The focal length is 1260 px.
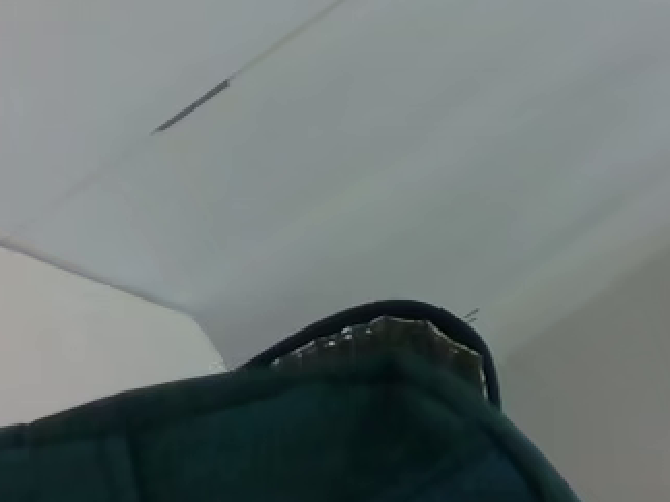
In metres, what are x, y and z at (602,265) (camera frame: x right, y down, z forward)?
(0.302, 0.016, 1.412)

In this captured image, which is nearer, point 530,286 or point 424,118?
point 424,118

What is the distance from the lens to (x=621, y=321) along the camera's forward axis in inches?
58.85

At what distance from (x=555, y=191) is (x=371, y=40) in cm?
44.7

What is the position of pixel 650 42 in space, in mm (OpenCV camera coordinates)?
(213, -142, 852)

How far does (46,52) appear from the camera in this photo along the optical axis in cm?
52.5

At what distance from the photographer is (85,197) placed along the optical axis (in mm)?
655

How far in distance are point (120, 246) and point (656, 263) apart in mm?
908

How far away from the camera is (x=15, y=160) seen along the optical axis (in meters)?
0.589

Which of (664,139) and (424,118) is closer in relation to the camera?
(424,118)

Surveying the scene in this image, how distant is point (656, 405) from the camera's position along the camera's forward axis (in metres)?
1.469

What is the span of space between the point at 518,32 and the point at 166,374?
299mm

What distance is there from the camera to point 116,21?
0.529 m

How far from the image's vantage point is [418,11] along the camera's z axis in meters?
0.649

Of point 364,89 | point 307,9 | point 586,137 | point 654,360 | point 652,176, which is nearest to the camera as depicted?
point 307,9

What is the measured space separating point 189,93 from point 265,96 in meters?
0.052

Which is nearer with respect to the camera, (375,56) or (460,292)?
(375,56)

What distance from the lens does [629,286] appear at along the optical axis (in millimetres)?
1495

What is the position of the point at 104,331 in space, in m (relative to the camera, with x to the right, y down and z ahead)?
(-0.133, 0.047, 0.728)

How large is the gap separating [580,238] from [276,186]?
563 mm

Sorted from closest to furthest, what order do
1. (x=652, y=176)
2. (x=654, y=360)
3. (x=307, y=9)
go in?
(x=307, y=9) → (x=652, y=176) → (x=654, y=360)

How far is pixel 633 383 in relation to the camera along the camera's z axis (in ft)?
4.861

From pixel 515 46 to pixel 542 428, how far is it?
84.2cm
